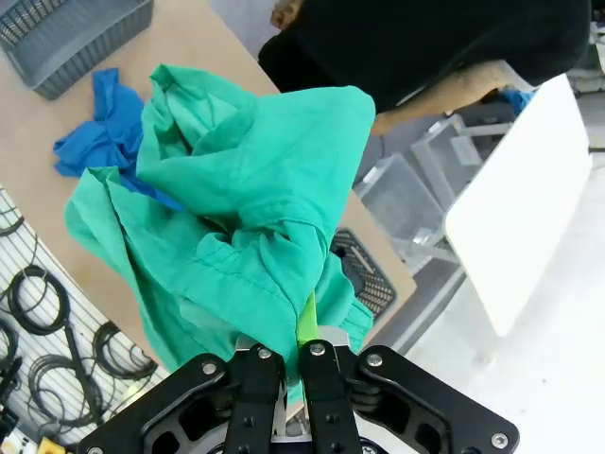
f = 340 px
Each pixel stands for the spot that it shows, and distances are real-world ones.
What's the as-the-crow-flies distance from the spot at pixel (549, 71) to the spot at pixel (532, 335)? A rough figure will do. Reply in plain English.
They're about 151 cm apart.
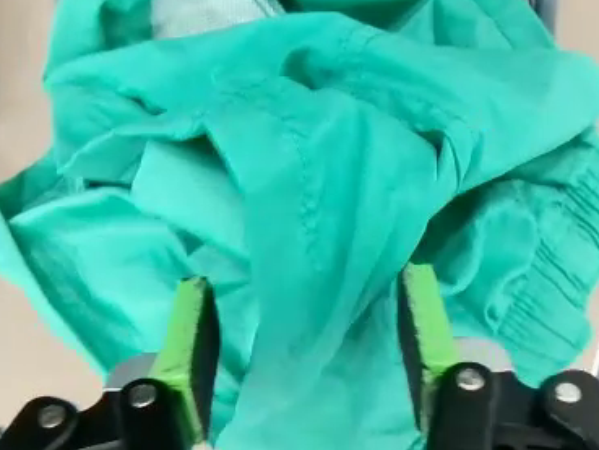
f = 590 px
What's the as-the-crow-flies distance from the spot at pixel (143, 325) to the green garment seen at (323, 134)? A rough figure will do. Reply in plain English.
They're about 11 cm apart.
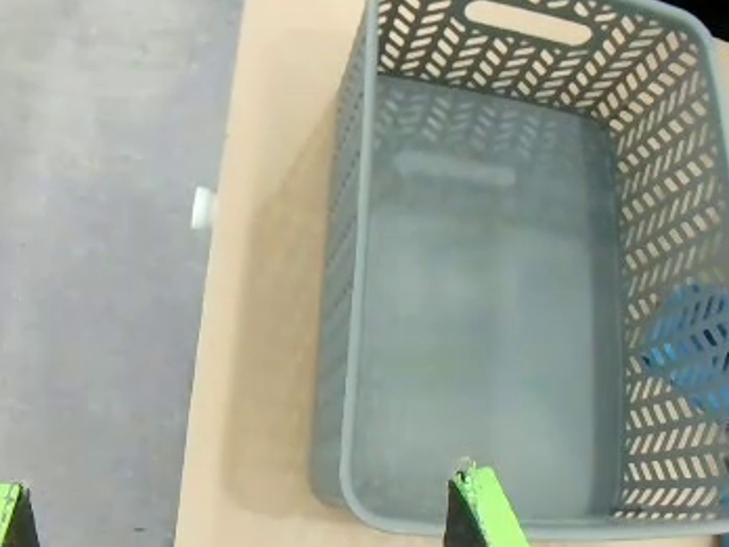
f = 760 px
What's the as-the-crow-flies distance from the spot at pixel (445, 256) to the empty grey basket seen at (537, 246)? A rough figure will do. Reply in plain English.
They're about 7 cm apart.
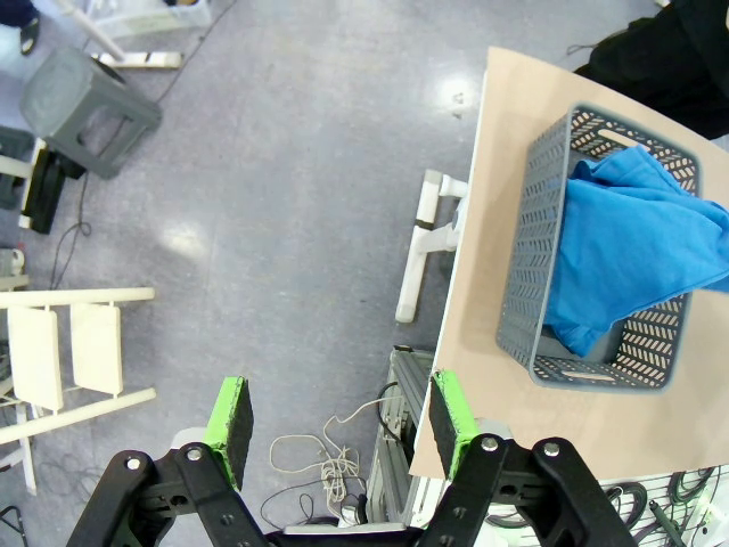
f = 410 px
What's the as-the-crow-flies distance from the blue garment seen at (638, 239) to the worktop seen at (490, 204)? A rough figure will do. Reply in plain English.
They're about 22 cm apart.
